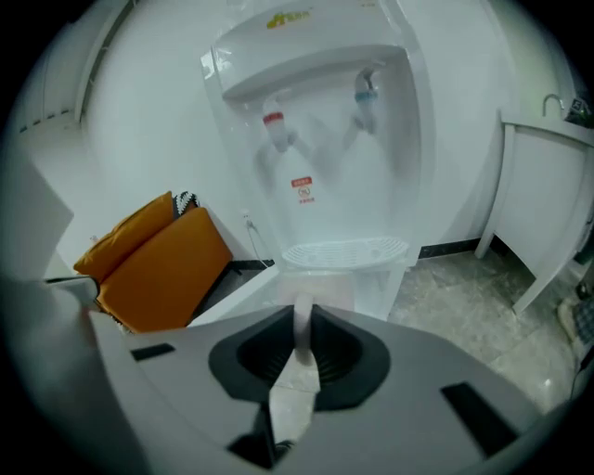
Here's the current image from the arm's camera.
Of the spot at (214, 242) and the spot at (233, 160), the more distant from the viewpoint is the spot at (214, 242).
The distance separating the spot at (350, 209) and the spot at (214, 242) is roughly 0.827 m.
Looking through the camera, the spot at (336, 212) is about 0.235 m away.
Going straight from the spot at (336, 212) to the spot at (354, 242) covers 0.067 m.
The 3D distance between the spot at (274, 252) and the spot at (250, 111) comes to 0.247 m.
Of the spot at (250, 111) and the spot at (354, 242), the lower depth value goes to the spot at (250, 111).
